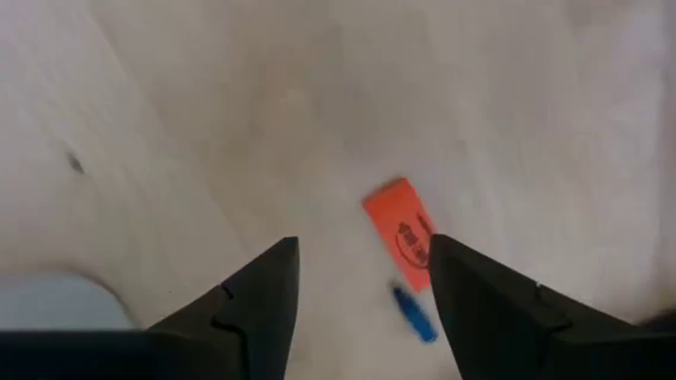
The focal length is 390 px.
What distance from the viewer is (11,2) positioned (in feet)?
0.366

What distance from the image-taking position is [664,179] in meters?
0.172

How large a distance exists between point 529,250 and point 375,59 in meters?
0.111

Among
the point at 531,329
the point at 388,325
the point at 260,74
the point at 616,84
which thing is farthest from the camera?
the point at 388,325

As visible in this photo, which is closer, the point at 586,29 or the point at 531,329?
the point at 531,329

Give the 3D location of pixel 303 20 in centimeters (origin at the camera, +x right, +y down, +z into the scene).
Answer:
(-1.2, -5.6, 12.6)

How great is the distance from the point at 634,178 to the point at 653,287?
6.6 centimetres

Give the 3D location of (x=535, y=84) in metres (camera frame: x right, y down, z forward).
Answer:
(0.074, -0.040, 0.146)

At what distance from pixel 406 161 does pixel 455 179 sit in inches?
0.90

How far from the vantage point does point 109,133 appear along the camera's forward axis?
0.426 ft

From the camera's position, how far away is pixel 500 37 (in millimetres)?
138

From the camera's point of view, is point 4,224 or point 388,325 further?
point 388,325

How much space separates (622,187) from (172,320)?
0.613 feet

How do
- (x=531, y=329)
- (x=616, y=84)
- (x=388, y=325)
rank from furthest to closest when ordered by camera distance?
(x=388, y=325), (x=616, y=84), (x=531, y=329)

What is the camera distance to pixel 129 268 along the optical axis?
0.150 meters

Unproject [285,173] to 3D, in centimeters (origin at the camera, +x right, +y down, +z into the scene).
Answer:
(-2.0, -0.6, 14.5)

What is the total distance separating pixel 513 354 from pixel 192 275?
0.412 ft

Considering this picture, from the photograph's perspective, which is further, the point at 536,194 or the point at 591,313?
the point at 536,194

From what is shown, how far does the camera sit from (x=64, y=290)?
0.149 meters

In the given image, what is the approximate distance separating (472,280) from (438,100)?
82 millimetres

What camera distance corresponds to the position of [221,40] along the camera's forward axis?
0.124 meters

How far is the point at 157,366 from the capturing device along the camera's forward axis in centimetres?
3.5

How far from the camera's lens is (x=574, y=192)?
0.549ft
